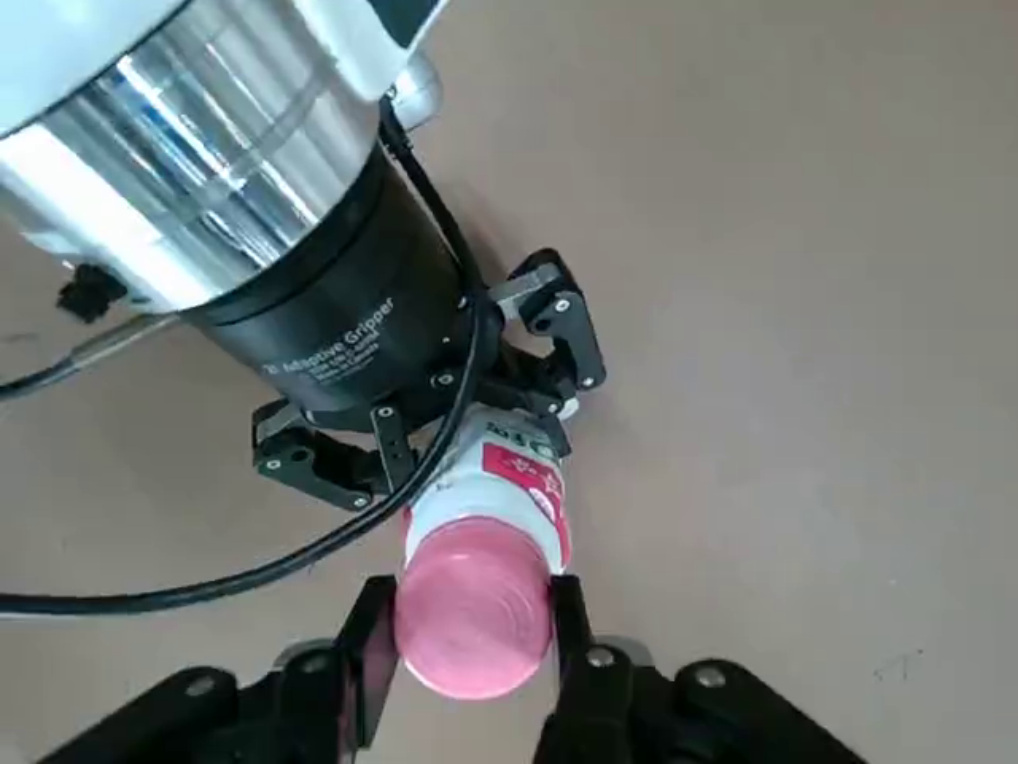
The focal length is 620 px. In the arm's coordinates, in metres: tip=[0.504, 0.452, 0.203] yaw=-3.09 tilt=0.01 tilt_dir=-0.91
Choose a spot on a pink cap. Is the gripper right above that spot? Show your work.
Pink cap: pixel (468, 623)
Where the gripper would land: (477, 600)
Gap right in the image ≈ -0.002 m
Gap up in the image ≈ -0.001 m
Image right, in the arm's axes = (cos(yaw), sin(yaw)) = (cos(-3.09), sin(-3.09)) = (-0.999, -0.052)
Image up, in the arm's axes = (-sin(yaw), cos(yaw)) = (0.052, -0.999)
Move = gap right × image right + gap up × image up = -0.002 × (-0.999, -0.052) + (-0.001) × (0.052, -0.999) = (0.002, 0.001) m
Goal = tip + move = (0.504, 0.452) + (0.002, 0.001) = (0.506, 0.453) m
Distance to move = √(0.002² + 0.001²) = 0.002 m
Lined up (within 0.02 m)? 0.002 < 0.02, so yes
